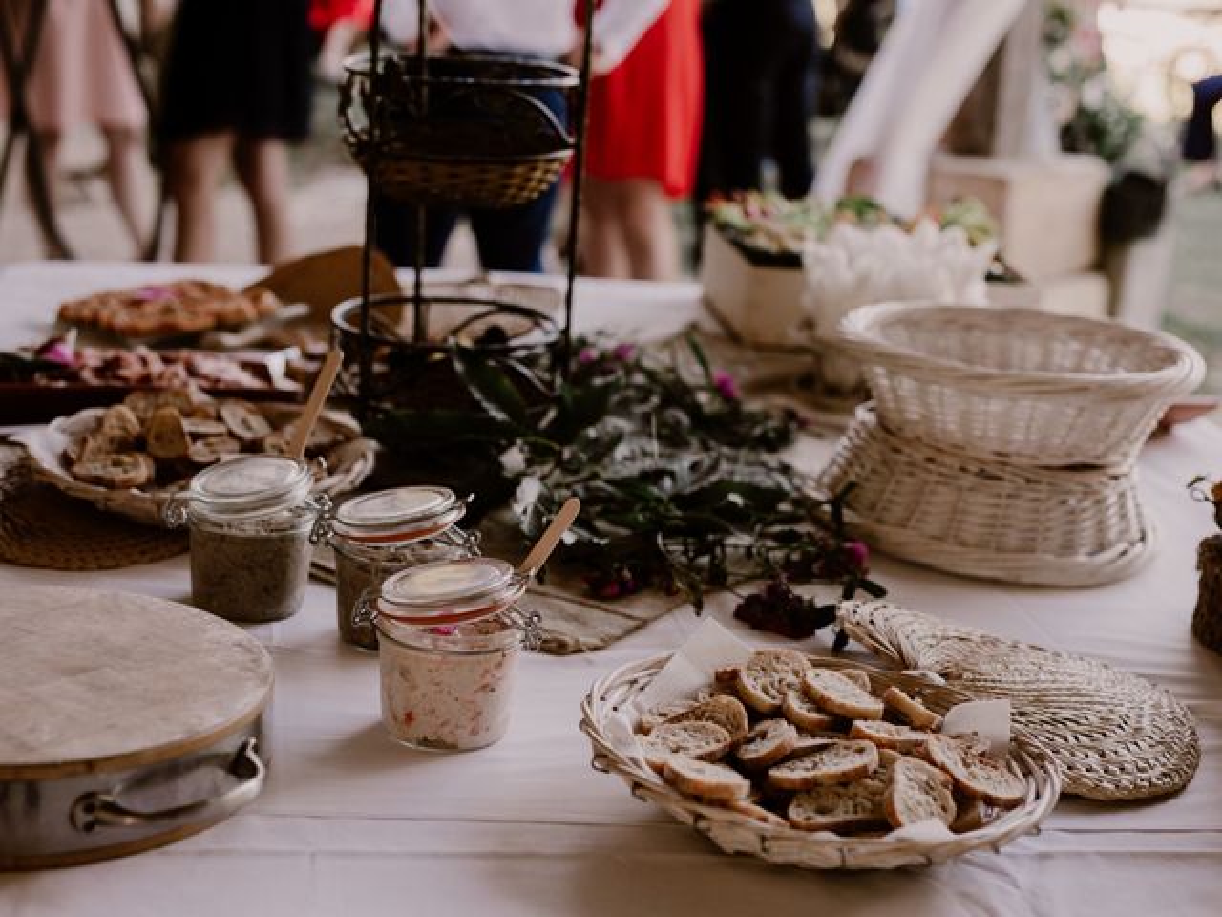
Operator: is the woven placemat seen at 1051,702 further away than 1 m from cam
Return a boolean.
Robot: true
Operator: What's the distance to the small glass jar lid seen at 451,591 from the camera position? [m] Use a full sentence.
Robot: The distance from the camera to the small glass jar lid seen at 451,591 is 1.41 m.
Operator: Estimate how far from the lens the wicker basket seen at 795,839 is. [m] Use a full sentence.
Robot: Relative to the camera, the wicker basket seen at 795,839 sits at a depth of 1.29 m.
Operator: Can you measure the toasted bread slice seen at 825,765 to the woven placemat seen at 1051,702? [m] Use a full sentence.
Robot: Measured point to point, the toasted bread slice seen at 825,765 and the woven placemat seen at 1051,702 are 0.27 m apart.
Operator: distance from the wicker basket seen at 795,839 to the small glass jar lid seen at 451,591? [m] Use a full sentence.
Robot: distance from the wicker basket seen at 795,839 to the small glass jar lid seen at 451,591 is roughly 0.26 m
Operator: Which of pixel 949,459 and the toasted bread slice seen at 825,765 is at the greater distance from the camera? Use a full sentence.
Robot: Measured from the camera, the farther of pixel 949,459 and the toasted bread slice seen at 825,765 is pixel 949,459.
Operator: Work out how far pixel 949,459 is from pixel 424,671. [m] Use a full sentence.
Robot: The vector from pixel 949,459 to pixel 424,671 has a length of 0.57 m.
